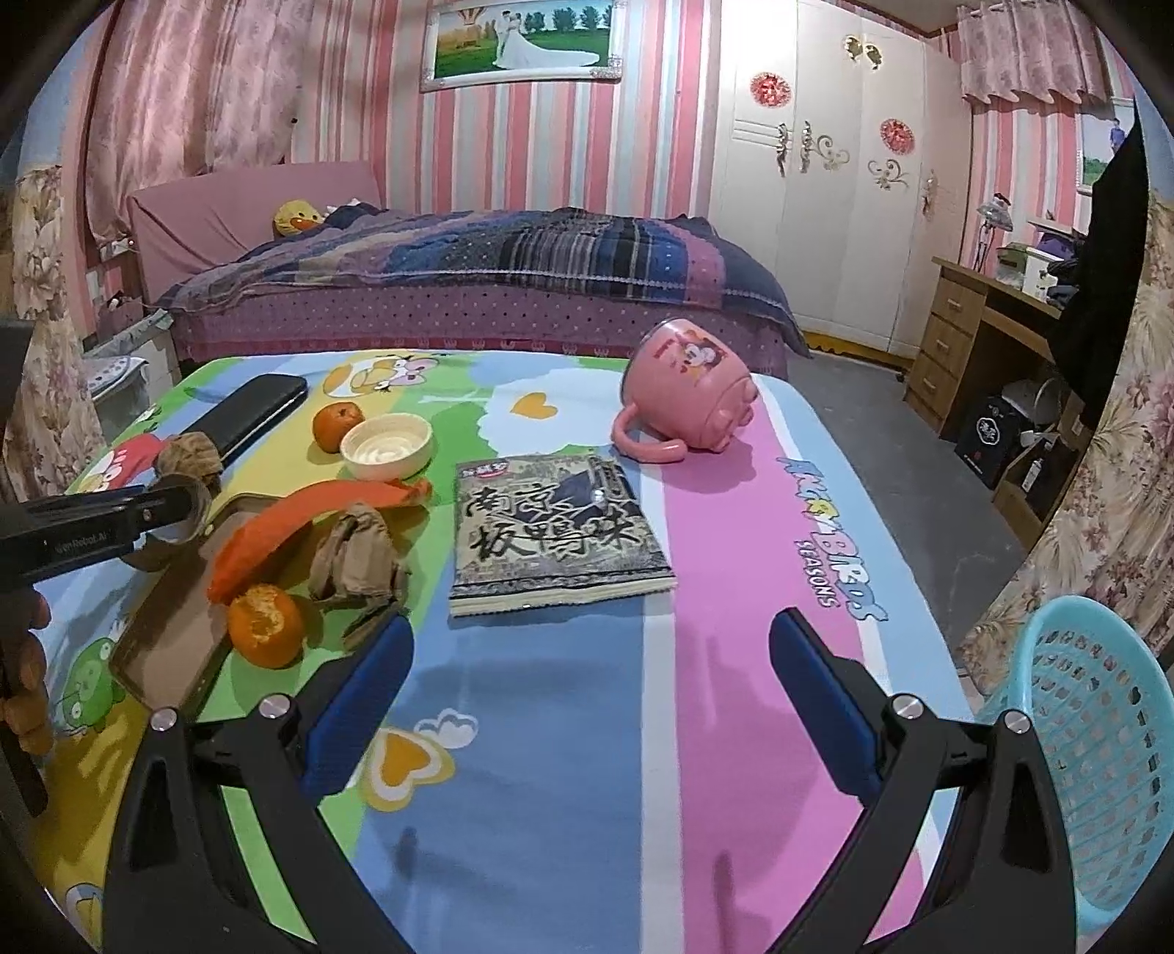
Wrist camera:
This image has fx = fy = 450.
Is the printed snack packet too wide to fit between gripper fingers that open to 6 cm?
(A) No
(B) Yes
(B) Yes
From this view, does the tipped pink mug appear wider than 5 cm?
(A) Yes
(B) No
(A) Yes
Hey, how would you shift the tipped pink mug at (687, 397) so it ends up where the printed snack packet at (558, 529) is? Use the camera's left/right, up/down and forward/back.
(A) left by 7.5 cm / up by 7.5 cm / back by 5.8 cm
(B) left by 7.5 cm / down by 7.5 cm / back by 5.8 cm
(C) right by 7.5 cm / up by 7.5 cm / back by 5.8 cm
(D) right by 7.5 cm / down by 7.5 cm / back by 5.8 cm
(B) left by 7.5 cm / down by 7.5 cm / back by 5.8 cm
